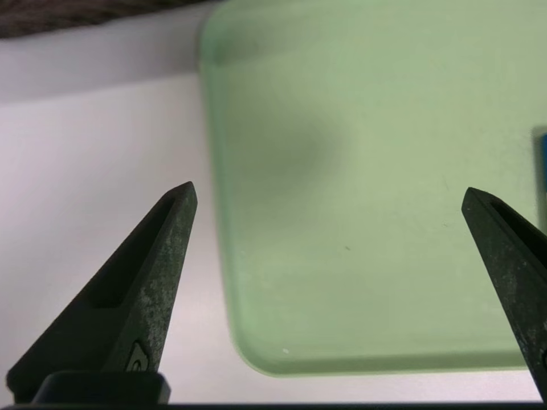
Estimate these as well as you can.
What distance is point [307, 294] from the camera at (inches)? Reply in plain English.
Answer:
In camera coordinates, point [307, 294] has a depth of 10.5 in.
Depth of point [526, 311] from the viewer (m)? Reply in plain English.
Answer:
The distance from the camera to point [526, 311] is 0.085 m.
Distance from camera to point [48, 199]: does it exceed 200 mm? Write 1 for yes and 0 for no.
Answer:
1
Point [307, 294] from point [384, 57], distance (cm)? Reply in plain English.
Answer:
The actual distance between point [307, 294] and point [384, 57] is close to 17.5 cm.
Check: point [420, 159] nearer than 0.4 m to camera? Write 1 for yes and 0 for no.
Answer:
1
